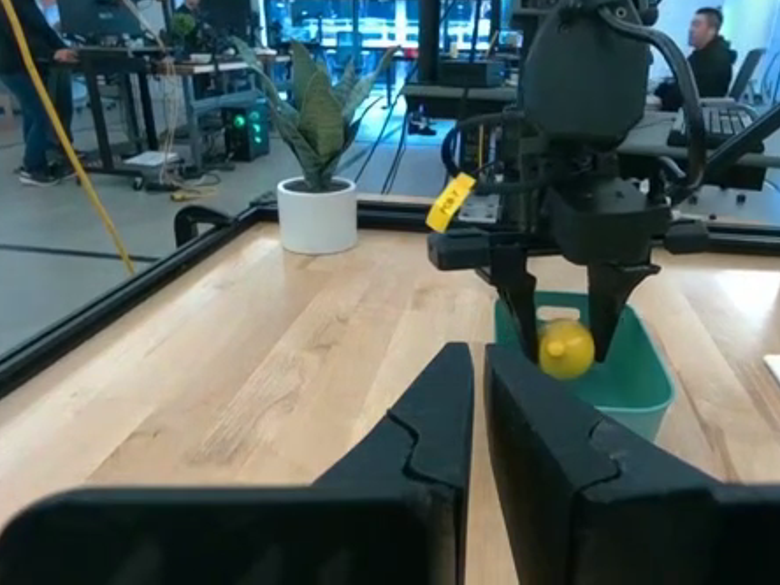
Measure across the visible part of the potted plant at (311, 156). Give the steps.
Physical size ≈ 21.3 cm
Endpoints: (306, 253), (316, 64)
Size in the image = √((316 − 306)² + (253 − 64)²) = 189 px
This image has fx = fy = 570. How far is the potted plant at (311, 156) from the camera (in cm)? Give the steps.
Distance from the camera = focal length × physical size / size in the image = 570 × 21.3 / 189 = 64.2 cm
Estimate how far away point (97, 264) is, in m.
2.754
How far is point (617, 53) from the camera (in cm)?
27.9
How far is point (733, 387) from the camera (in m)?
0.431
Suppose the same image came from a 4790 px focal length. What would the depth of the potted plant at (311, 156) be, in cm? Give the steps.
Distance from the camera = focal length × physical size / size in the image = 4790 × 21.3 / 189 = 539.8 cm
